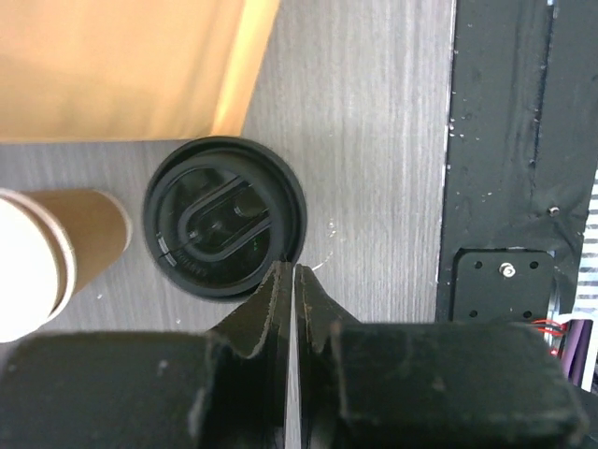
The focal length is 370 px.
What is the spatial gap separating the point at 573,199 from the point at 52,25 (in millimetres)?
311

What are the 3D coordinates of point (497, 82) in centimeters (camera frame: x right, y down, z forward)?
(13.6, -9.9, 25.0)

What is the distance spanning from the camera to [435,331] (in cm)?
3.5

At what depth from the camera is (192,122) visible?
0.187m

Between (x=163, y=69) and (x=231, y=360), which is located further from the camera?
(x=163, y=69)

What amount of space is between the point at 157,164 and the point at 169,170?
11.6cm

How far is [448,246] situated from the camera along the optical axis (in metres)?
0.281

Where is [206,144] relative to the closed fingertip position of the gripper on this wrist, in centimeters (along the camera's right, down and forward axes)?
(-4.3, -5.9, 3.5)

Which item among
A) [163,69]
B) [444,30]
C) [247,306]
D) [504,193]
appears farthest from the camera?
[504,193]

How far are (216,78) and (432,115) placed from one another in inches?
6.00

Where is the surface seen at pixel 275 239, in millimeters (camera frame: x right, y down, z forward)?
(-12, 7, 179)

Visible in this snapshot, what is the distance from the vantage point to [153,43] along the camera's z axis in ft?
0.422

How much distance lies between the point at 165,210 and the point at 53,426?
0.527 feet

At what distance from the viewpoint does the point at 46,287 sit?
20.0cm

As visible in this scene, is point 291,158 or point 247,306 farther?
point 291,158

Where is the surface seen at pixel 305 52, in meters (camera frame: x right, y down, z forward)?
(0.004, -0.122, 0.257)

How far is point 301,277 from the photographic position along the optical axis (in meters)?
0.126

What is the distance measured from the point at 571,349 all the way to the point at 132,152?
384mm

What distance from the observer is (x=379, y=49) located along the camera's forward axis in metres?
0.252

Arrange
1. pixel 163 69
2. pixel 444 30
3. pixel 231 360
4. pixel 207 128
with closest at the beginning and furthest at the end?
1. pixel 231 360
2. pixel 163 69
3. pixel 207 128
4. pixel 444 30

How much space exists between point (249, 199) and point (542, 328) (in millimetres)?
255

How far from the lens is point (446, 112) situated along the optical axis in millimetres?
258

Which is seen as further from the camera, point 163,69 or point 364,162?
point 364,162

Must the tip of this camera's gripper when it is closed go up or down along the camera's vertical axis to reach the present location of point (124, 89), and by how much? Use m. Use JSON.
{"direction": "up", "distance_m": 0.064}

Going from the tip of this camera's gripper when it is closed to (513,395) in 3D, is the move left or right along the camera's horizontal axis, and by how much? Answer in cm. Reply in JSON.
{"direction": "right", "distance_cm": 2.1}

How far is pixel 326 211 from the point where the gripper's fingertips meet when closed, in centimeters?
13.9

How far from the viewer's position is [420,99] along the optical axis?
25.7 cm
